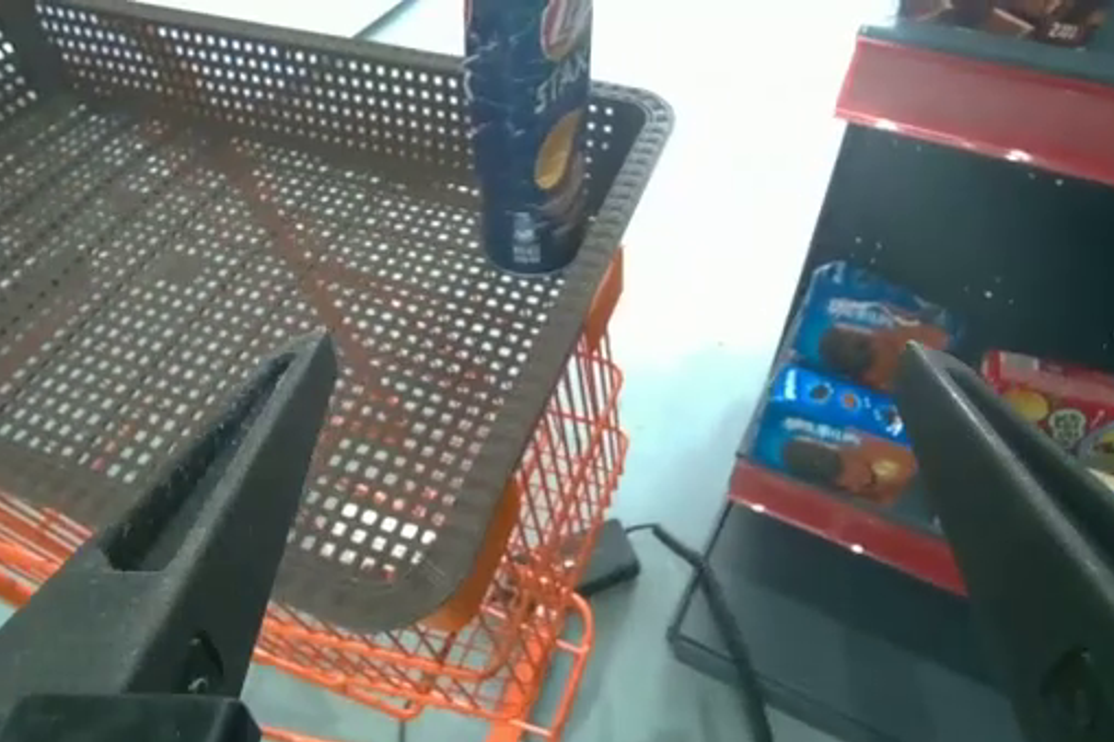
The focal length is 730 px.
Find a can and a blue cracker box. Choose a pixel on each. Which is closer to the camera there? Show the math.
Can: pixel (504, 110), depth ≈ 34.8 cm
Blue cracker box: pixel (865, 316), depth ≈ 67.7 cm
Compare the depths: 34.8 < 67.7
Answer: can
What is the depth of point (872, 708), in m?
0.901
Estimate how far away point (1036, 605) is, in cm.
9.0
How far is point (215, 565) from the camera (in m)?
0.087
